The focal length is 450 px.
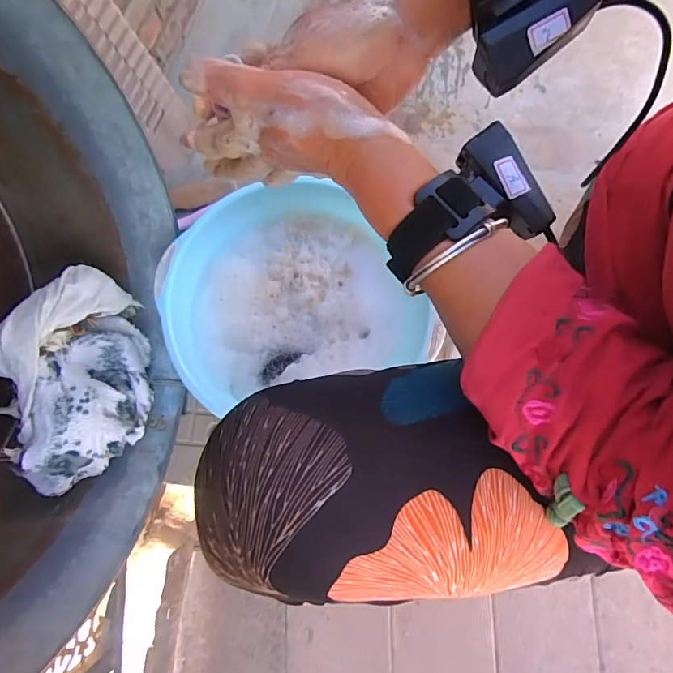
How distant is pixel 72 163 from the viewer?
0.55 m

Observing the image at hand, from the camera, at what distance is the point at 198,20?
1227 mm

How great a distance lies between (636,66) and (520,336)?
1.53 m

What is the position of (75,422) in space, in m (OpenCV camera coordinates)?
(-0.282, 0.093, 0.490)

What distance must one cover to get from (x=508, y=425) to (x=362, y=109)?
187 millimetres

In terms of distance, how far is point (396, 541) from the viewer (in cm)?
19.4

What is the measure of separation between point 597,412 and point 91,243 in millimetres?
626

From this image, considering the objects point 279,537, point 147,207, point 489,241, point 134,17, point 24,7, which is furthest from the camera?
point 134,17

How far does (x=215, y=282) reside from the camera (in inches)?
23.79

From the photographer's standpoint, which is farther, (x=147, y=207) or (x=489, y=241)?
(x=147, y=207)

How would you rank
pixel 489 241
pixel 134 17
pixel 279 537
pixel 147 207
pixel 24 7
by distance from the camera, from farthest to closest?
pixel 134 17
pixel 147 207
pixel 24 7
pixel 489 241
pixel 279 537

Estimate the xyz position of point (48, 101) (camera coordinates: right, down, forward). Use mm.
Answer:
(-300, -244, 481)

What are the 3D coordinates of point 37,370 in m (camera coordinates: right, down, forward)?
(-0.325, 0.038, 0.497)

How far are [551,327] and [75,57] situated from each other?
0.50 m

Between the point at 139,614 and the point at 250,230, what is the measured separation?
87.5 centimetres

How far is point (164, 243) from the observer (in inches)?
24.15

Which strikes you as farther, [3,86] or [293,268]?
[293,268]

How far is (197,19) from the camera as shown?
1227mm

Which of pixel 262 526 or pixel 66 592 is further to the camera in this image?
pixel 66 592

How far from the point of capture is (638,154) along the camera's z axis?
316 mm

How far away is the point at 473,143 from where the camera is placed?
268 mm

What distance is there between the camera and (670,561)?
17.0 cm

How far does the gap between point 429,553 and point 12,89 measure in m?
0.57
